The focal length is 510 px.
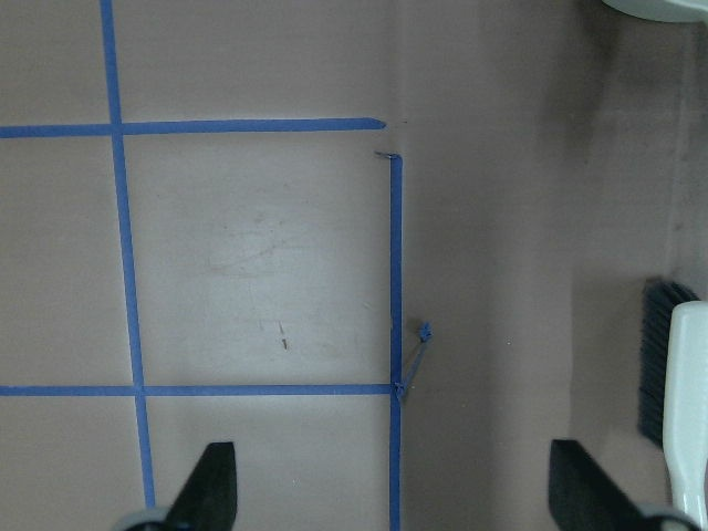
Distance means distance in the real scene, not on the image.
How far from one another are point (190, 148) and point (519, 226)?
29.3cm

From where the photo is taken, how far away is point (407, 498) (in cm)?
49.5

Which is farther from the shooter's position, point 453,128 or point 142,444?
point 142,444

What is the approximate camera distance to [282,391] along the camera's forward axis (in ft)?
1.572

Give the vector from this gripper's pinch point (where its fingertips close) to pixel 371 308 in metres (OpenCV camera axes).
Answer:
(0.000, -0.021, 0.304)

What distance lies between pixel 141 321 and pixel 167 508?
0.624ft

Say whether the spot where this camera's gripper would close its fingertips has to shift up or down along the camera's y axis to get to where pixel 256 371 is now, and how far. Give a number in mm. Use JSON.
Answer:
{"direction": "down", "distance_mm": 39}

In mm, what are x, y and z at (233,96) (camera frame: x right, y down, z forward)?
(-104, -145, 435)

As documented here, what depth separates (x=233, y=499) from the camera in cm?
14.4

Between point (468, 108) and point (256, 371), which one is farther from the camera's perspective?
point (256, 371)

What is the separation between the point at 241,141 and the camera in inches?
17.38

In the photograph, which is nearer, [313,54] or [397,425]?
[313,54]

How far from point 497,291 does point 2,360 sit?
1.518 ft

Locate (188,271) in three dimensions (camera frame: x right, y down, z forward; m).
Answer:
(-0.151, 0.003, 0.462)

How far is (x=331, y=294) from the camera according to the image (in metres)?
0.463

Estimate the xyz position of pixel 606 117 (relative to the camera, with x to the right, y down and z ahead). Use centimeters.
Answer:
(21.1, -12.6, 43.2)

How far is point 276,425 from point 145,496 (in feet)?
0.493

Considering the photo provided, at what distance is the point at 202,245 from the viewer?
0.457m

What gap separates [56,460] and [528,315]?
46.9 centimetres

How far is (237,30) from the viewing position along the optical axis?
0.426 meters

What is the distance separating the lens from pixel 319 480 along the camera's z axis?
19.43 inches

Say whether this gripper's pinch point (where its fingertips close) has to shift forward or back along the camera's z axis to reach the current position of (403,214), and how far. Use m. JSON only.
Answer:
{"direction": "forward", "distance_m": 0.289}

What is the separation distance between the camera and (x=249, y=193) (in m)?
0.449

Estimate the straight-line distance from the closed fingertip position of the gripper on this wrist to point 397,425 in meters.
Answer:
0.335

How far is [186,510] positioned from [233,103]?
384 millimetres
